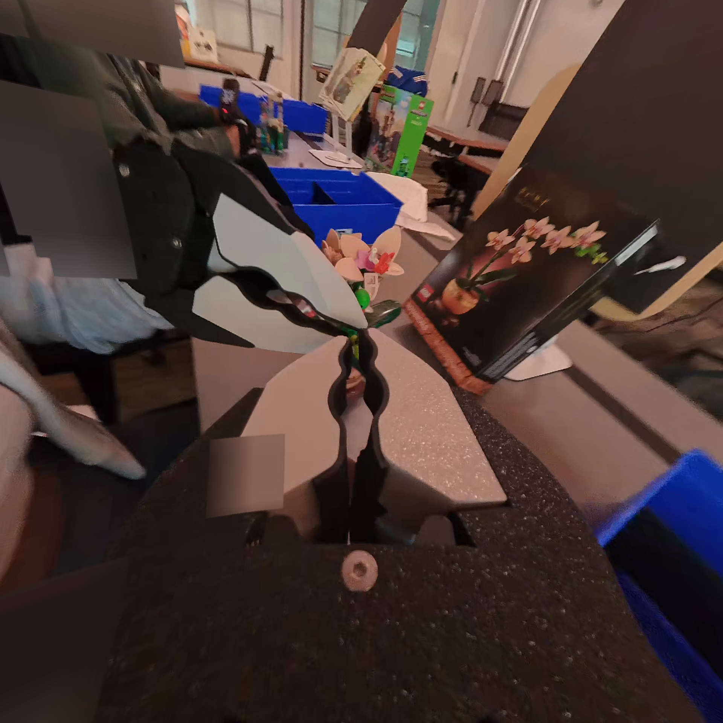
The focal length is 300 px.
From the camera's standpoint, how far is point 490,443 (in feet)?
0.250

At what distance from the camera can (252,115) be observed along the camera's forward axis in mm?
1229

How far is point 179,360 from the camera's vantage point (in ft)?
4.191

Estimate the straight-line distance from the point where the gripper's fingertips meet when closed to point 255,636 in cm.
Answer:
11.3

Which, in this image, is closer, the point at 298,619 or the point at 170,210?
the point at 298,619

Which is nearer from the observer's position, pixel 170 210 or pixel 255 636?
pixel 255 636

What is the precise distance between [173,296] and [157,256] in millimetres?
21

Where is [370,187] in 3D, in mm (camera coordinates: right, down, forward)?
(24, -455, 793)

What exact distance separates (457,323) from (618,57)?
37.5 cm

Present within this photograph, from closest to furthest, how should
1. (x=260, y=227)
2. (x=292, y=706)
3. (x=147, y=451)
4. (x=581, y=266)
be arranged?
(x=292, y=706) < (x=260, y=227) < (x=581, y=266) < (x=147, y=451)

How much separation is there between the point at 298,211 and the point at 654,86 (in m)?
0.520

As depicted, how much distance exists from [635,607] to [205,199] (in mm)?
476

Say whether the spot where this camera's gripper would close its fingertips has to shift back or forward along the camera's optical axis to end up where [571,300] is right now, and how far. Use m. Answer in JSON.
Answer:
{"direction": "forward", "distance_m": 0.201}

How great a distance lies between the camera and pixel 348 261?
0.174m

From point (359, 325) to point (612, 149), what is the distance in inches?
18.02

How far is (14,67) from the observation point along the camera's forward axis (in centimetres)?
69.8

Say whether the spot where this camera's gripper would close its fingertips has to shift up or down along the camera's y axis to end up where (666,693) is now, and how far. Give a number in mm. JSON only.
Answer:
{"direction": "down", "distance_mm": 56}

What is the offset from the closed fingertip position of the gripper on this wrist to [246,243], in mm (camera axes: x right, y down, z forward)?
(-54, -47, 4)

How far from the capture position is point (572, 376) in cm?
52.5

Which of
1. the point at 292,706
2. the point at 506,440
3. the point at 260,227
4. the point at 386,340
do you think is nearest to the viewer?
the point at 292,706

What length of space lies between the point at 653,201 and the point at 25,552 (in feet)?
2.337

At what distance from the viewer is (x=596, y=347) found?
1.986 feet

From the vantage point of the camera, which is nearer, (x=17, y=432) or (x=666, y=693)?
(x=666, y=693)

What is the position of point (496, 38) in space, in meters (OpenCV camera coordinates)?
(2.027, -4.840, 4.542)

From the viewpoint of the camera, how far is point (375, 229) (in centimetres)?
72.5

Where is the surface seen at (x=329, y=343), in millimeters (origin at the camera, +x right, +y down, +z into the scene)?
(-12, -7, 116)

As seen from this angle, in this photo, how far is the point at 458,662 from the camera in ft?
0.133
